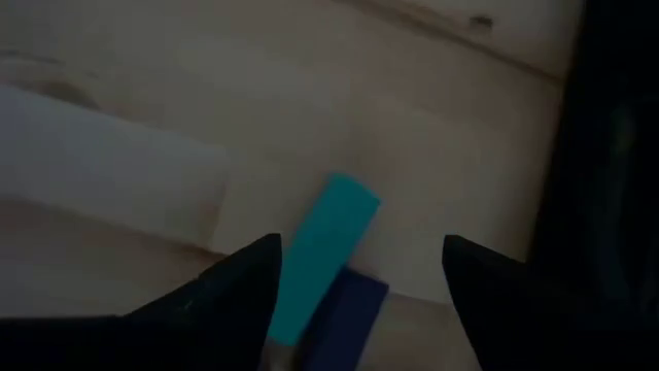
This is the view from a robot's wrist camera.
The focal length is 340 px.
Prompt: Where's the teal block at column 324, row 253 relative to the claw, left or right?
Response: Left

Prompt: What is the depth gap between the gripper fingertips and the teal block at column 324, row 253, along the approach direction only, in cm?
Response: 3 centimetres

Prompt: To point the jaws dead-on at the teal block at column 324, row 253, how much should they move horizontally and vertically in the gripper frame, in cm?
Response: 1 centimetre left and 2 centimetres down

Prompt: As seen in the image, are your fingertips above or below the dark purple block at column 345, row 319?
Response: Above

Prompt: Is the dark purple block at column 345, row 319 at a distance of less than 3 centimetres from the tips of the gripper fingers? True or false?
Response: False

